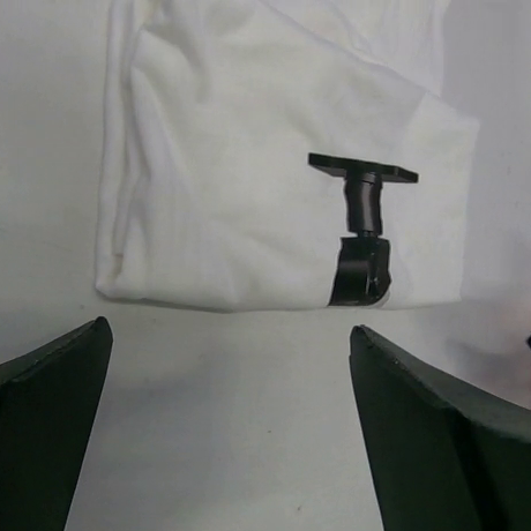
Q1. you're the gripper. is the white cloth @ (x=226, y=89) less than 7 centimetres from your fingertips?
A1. no

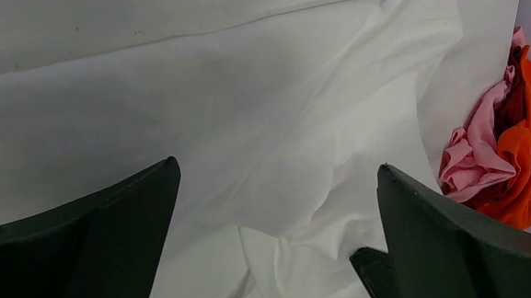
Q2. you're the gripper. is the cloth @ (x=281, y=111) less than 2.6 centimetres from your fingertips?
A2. no

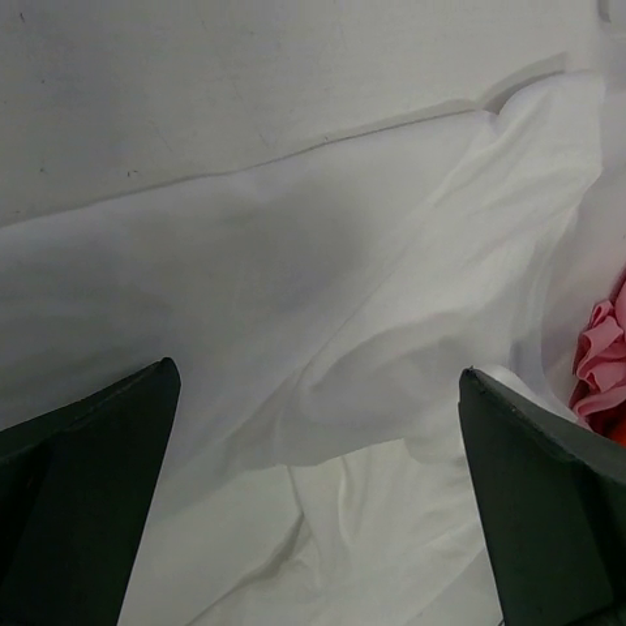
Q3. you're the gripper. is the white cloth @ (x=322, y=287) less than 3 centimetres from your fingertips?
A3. no

